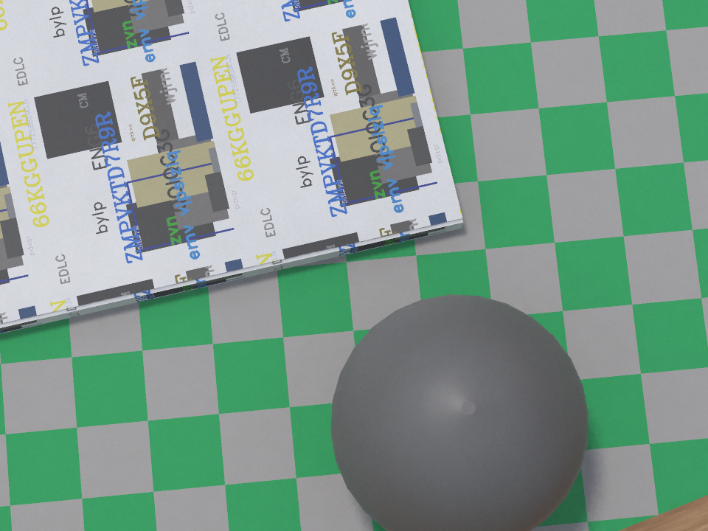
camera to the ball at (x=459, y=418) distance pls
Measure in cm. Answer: 49.2 cm
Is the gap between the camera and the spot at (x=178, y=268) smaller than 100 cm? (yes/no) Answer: Yes
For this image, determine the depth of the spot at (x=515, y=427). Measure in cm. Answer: 49.4 cm
